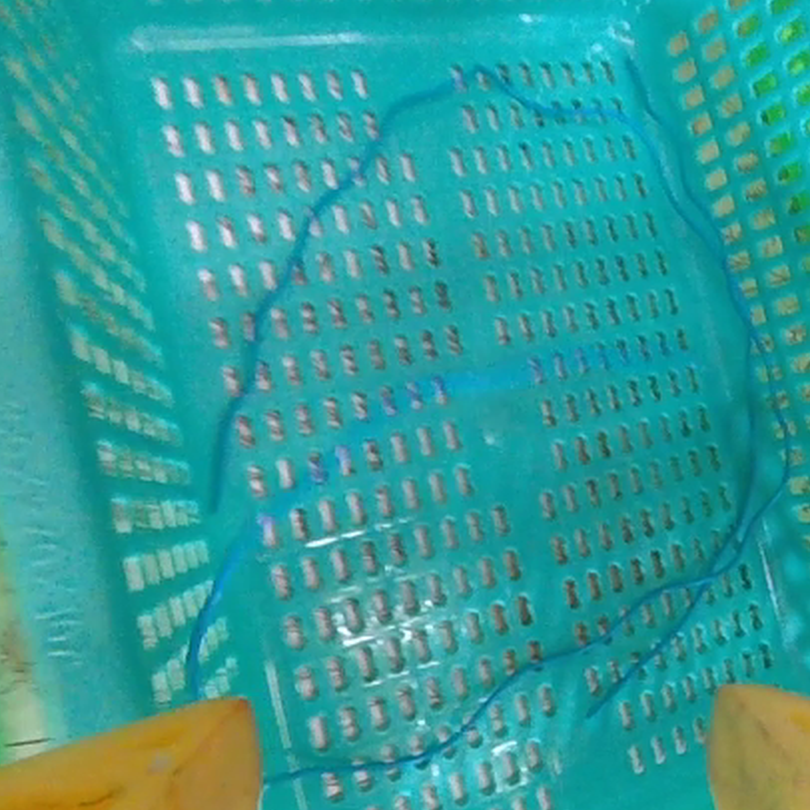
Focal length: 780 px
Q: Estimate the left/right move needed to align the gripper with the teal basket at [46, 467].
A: Left 2.7 in.
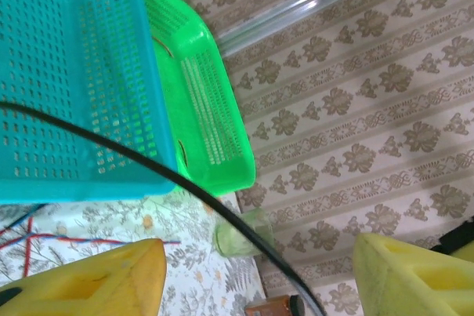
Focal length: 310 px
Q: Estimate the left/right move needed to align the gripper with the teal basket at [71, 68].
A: Left 9.5 in.
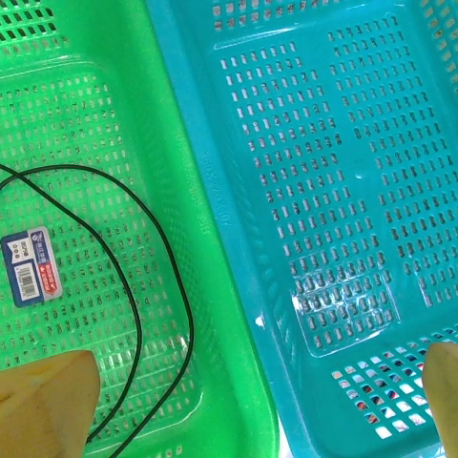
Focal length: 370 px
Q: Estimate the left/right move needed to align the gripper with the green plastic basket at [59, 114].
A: Left 6.2 in.
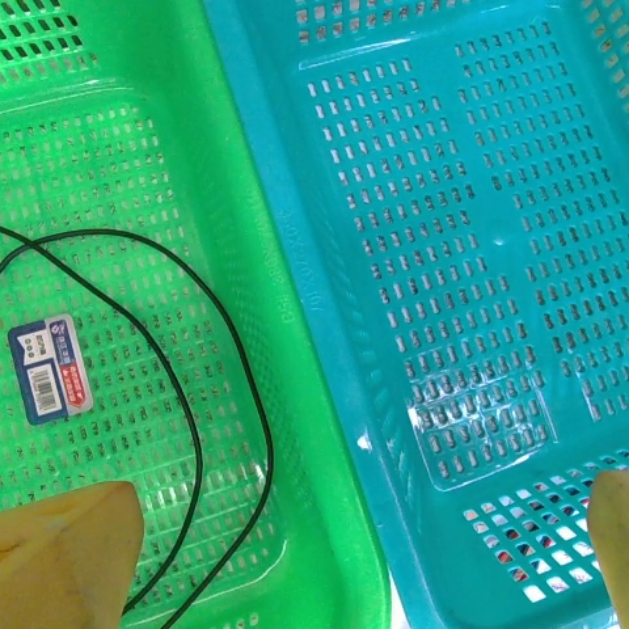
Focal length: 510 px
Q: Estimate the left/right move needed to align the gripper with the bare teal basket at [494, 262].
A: Right 3.3 in.
